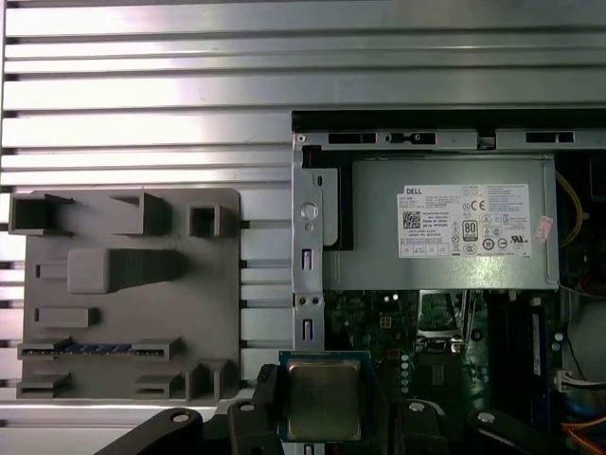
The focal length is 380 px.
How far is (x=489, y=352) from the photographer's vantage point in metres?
0.351

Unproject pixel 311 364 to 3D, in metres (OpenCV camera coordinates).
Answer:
(0.003, 0.053, 0.150)

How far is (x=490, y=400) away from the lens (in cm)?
34.9

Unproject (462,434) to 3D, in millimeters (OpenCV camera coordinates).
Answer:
(45, 58, 106)

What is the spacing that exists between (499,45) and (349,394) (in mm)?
395

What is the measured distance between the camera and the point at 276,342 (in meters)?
0.373

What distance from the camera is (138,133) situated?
0.389 m

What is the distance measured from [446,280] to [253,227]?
21.3 centimetres

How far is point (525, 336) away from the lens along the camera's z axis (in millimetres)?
343

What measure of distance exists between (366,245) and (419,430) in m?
0.130

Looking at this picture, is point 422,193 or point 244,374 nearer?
point 422,193

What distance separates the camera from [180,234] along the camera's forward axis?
1.231ft

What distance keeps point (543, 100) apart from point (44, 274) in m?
0.534

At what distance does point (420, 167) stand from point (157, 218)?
25.6 cm

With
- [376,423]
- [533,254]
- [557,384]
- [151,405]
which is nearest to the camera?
[376,423]

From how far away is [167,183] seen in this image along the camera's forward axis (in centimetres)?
38.6

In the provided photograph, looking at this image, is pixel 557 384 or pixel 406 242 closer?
pixel 406 242

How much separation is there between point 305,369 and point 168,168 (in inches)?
11.83

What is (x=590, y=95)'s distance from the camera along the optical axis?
1.243 ft

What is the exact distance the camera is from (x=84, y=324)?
1.182 feet

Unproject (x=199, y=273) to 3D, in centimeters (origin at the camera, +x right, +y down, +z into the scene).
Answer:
(-10.4, 4.1, 37.3)

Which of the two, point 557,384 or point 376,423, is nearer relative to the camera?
point 376,423

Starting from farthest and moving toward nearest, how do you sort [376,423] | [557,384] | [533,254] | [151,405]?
[151,405] → [557,384] → [533,254] → [376,423]
